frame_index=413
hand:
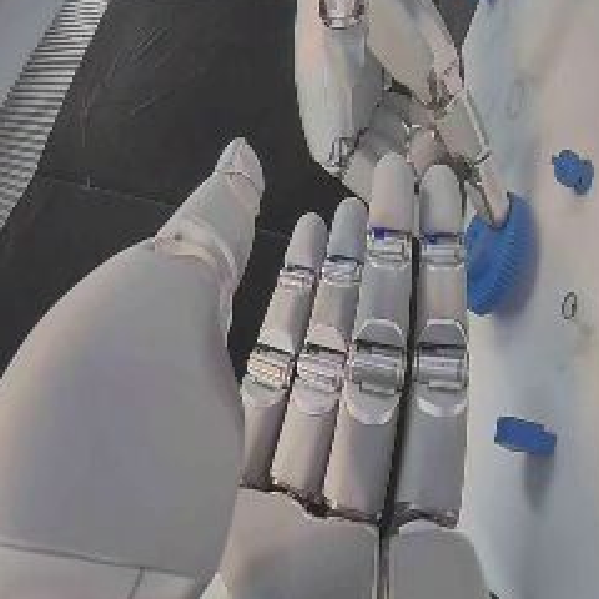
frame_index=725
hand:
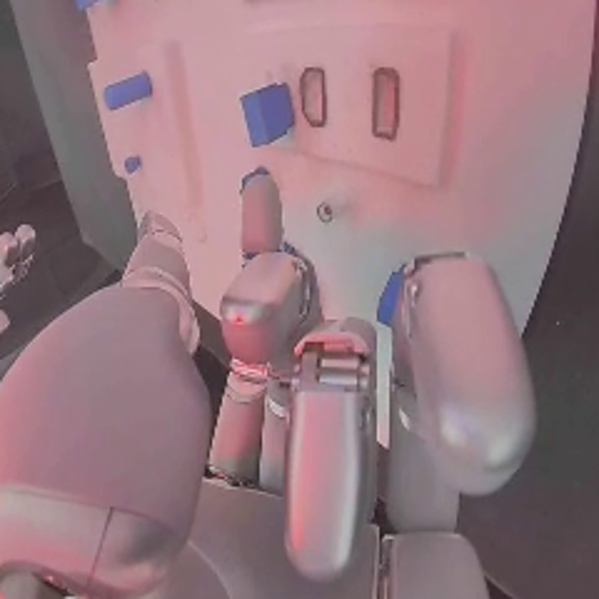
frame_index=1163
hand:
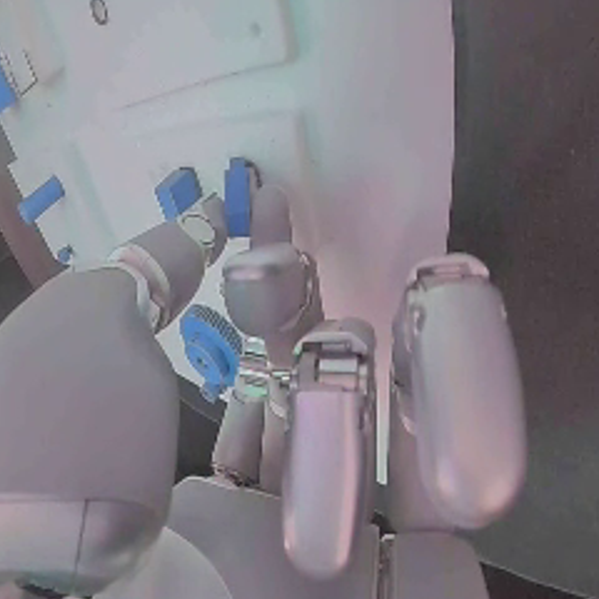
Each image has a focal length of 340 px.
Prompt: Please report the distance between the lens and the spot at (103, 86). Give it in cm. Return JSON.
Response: {"result_cm": 14.6}

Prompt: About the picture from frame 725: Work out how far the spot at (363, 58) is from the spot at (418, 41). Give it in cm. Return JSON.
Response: {"result_cm": 2.6}

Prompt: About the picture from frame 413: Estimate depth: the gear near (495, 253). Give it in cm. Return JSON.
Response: {"result_cm": 20.0}

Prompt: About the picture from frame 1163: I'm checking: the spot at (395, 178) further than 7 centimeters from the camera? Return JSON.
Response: {"result": true}

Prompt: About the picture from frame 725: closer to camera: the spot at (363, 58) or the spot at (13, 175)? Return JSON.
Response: {"result": "spot at (363, 58)"}

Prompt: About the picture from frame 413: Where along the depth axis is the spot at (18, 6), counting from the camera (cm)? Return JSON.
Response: {"result_cm": 127.2}

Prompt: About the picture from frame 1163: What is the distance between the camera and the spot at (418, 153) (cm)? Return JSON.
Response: {"result_cm": 11.2}

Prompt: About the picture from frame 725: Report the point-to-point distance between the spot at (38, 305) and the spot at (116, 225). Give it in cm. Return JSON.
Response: {"result_cm": 95.1}

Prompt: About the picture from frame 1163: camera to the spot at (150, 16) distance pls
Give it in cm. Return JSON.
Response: {"result_cm": 11.0}

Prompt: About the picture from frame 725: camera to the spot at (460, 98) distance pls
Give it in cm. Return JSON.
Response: {"result_cm": 12.6}

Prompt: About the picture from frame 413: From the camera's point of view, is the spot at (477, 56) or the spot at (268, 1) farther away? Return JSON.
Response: {"result": "spot at (268, 1)"}

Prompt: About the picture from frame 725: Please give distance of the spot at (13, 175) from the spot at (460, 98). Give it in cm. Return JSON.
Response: {"result_cm": 125.6}

